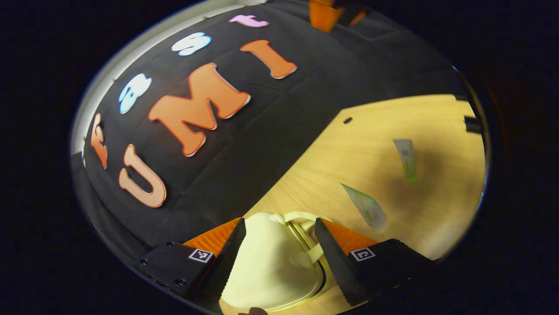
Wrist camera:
Operator: How much distance lies between the black cloth wall at (262, 144) and the wooden table at (371, 131), point to point, in centimetres?
Robot: 49.9
Operator: How much distance lies between pixel (298, 93) and pixel (236, 161), point to point, in centimetres?
Robot: 52.2
Operator: How much distance lies between pixel (260, 57) and pixel (278, 94), point to point, in centimetres?
Robot: 27.2
Operator: How much distance lies between pixel (267, 56) and pixel (168, 134), point to point, in centimetres?
Robot: 66.9
Operator: Is the black cloth wall at (262, 144) or is the wooden table at (371, 131) the farther one from the camera?
Robot: black cloth wall
